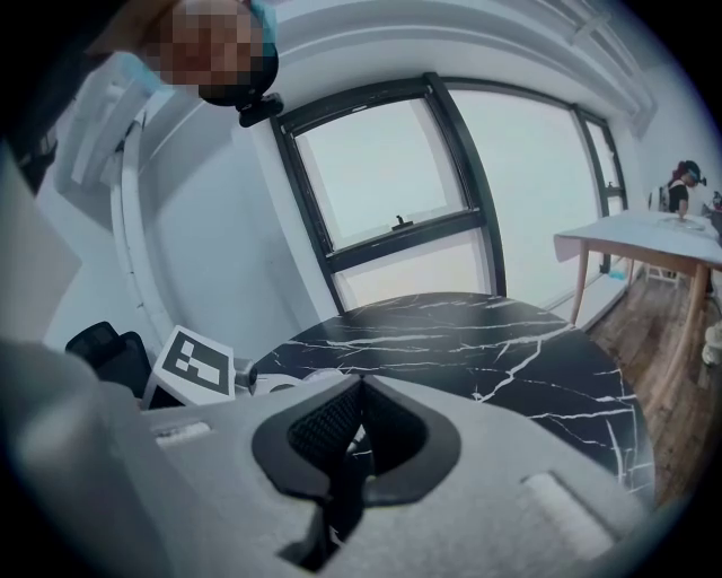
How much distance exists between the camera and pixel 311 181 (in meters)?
0.799

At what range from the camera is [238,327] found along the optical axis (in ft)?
2.165

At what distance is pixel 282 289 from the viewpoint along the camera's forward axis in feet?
1.984

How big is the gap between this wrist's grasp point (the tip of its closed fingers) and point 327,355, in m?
0.327

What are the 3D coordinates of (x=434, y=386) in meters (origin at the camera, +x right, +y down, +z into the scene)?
(0.106, 0.142, 0.220)

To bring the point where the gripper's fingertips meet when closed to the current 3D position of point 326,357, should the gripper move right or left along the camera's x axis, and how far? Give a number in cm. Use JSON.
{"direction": "left", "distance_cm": 8.1}

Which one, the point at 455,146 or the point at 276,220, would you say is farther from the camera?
the point at 455,146

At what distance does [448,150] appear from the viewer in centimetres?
72.4

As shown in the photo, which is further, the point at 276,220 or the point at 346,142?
the point at 346,142

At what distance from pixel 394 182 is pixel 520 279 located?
1.022 metres

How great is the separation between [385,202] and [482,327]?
0.789 m

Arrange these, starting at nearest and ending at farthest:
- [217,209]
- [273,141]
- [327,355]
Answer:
[327,355] < [217,209] < [273,141]

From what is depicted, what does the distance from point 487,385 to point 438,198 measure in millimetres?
952

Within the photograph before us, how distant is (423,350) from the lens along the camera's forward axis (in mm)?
306

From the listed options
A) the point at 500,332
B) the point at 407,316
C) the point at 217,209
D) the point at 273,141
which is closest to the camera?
the point at 500,332

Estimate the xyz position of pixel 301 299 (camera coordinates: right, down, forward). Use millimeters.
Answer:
(-227, 35, 613)

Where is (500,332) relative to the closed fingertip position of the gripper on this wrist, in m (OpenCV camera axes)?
(0.262, 0.025, 0.154)

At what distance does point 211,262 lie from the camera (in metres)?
0.583

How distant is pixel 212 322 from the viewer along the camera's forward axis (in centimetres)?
66.0

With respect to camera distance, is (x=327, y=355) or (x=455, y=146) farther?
(x=455, y=146)

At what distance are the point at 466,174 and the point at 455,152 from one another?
0.131 meters

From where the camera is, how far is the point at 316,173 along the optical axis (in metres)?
0.797

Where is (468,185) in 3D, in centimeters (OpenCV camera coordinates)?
(56.2, -55.4, 73.2)

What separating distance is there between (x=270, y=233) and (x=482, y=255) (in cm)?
109.1

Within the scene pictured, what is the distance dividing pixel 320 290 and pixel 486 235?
3.012 ft

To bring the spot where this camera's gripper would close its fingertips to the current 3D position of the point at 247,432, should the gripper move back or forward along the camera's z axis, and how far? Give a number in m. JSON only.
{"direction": "back", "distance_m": 0.065}

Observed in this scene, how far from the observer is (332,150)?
0.761 metres
